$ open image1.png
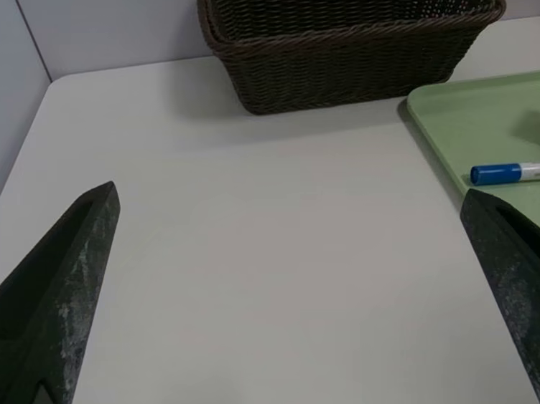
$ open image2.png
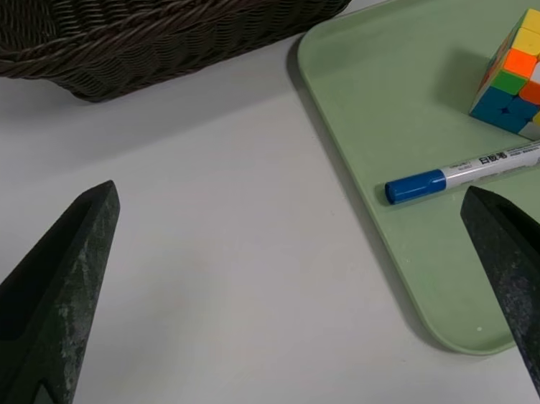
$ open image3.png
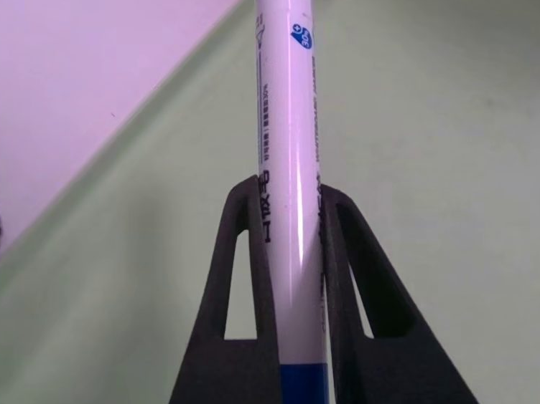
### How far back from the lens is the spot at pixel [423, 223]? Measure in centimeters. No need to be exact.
23 cm

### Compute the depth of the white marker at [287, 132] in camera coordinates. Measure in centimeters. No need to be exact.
12 cm

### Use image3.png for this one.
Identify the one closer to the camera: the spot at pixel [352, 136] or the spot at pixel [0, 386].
The spot at pixel [0, 386]

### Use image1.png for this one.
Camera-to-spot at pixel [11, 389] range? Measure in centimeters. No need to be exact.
6 cm

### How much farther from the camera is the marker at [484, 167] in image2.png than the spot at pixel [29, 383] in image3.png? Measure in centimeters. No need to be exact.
12 cm

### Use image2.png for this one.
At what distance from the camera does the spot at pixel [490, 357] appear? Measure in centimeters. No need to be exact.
29 cm

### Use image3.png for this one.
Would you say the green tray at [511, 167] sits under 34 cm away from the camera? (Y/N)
Y

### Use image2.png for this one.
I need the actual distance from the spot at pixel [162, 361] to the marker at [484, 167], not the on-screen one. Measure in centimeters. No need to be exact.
25 cm

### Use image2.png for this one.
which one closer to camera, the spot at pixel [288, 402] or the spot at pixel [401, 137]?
The spot at pixel [288, 402]

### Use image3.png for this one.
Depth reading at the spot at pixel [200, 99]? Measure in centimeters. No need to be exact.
26 cm

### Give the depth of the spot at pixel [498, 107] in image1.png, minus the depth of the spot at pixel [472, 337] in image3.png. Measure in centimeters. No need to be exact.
28 cm

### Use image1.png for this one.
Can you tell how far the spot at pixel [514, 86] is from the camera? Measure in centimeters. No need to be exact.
52 cm

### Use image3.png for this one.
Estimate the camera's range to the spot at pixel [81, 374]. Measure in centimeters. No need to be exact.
20 cm

